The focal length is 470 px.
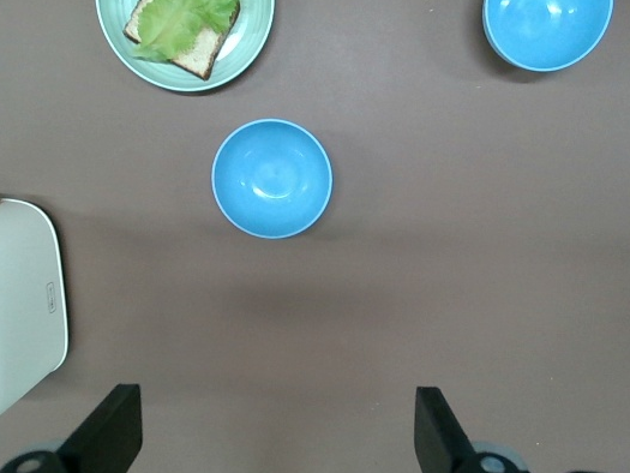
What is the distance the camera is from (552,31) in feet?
1.718

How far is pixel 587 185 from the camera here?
1.869 feet

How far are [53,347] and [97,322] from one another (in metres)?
0.059

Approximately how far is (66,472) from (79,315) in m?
0.570

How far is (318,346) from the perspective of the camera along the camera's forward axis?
0.617 metres

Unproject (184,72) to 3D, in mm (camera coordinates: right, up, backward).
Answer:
(-153, 192, -535)

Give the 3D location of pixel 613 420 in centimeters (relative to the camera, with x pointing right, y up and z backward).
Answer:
(40.5, -24.9, -63.7)

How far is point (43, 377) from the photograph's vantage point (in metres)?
0.573

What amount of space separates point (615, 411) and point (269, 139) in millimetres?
583

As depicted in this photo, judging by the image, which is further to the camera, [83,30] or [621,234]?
[621,234]

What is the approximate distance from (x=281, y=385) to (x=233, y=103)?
14.64 inches

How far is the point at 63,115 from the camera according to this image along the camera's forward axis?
0.556 meters

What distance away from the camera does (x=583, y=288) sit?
1.960 feet

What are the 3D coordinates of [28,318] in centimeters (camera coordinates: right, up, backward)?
(-32.3, -9.3, -52.0)

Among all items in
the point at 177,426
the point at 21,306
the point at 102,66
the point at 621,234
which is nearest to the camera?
the point at 21,306

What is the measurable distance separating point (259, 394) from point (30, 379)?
277 mm

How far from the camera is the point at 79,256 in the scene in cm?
59.4

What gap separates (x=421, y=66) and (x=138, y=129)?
13.71 inches

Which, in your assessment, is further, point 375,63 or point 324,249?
point 324,249

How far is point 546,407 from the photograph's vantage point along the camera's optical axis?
0.634 m

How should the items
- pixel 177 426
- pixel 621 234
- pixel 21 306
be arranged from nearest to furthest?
pixel 21 306 < pixel 621 234 < pixel 177 426

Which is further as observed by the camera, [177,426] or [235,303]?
[177,426]

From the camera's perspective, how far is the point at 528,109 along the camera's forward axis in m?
0.551
